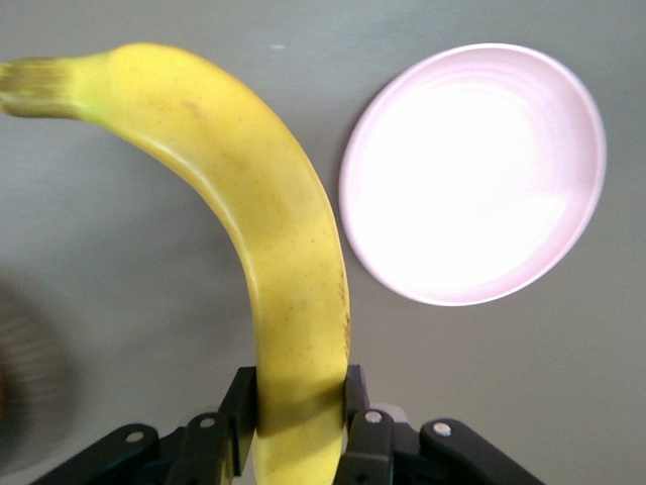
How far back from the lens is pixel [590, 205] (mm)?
307 millimetres
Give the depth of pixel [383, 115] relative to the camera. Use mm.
286 millimetres
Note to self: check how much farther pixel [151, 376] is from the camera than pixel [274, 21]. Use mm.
97 millimetres
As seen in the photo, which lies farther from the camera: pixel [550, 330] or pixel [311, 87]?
Pixel [550, 330]
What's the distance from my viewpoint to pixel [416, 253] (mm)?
325 millimetres
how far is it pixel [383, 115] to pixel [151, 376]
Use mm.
312 millimetres
